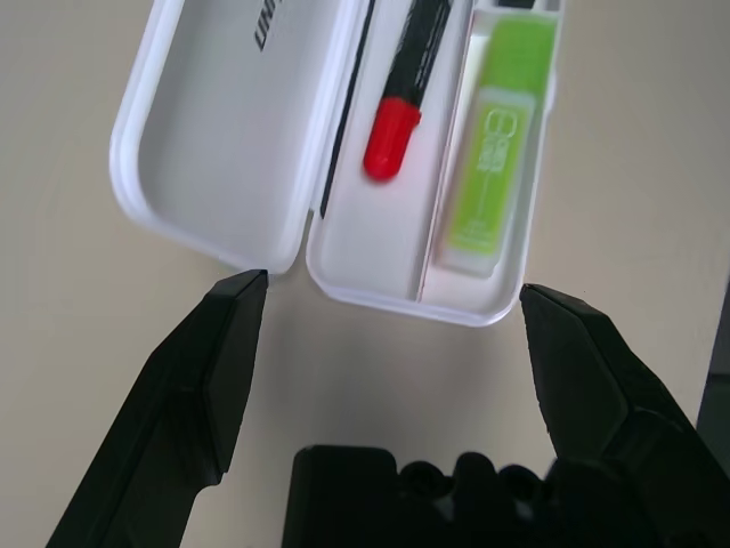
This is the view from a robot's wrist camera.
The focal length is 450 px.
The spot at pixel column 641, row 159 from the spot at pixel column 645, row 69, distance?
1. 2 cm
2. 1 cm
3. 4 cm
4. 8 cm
3
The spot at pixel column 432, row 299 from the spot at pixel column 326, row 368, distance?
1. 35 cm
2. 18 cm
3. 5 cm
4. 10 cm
3
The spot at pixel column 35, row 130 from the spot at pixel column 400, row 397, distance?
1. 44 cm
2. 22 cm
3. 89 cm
2
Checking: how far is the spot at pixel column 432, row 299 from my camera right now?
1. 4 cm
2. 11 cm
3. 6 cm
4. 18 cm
4
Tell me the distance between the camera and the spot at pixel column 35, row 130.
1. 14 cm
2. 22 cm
2
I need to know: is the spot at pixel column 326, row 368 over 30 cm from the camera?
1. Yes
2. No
2
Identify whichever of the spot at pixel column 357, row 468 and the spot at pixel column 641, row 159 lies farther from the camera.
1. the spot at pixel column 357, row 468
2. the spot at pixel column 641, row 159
2
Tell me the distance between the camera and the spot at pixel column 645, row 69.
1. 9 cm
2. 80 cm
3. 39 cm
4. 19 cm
4
